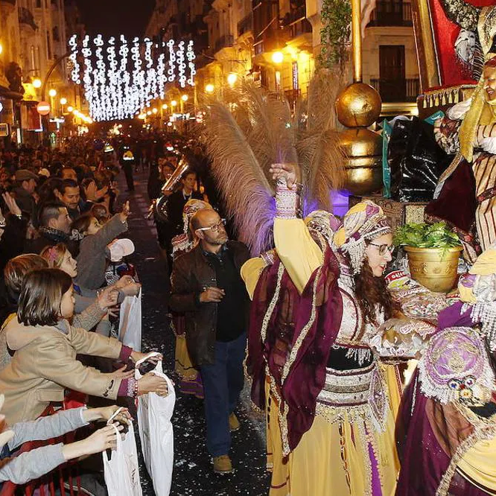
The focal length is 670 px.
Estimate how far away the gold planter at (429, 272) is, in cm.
392.8
